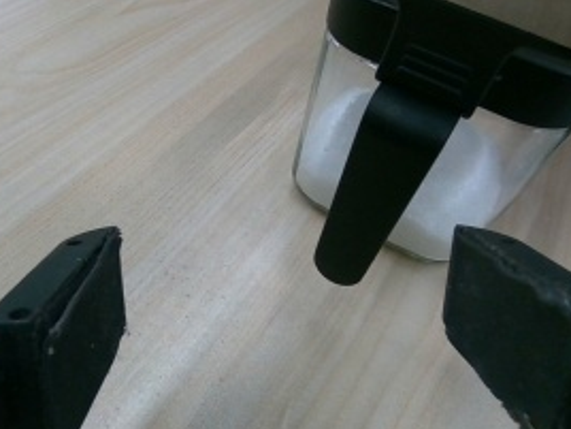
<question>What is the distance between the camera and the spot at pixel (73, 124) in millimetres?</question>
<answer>About 184 mm.</answer>
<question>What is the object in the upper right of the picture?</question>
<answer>It is a clear container with a black top and handle, holding something white.</answer>
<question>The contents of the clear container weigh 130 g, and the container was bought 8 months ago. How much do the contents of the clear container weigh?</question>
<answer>130 g</answer>
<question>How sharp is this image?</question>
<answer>The image is somewhat soft and grainy, with little fine detail.</answer>
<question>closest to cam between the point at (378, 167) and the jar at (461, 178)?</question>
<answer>The point at (378, 167).</answer>
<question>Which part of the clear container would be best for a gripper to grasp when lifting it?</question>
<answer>The black handle</answer>
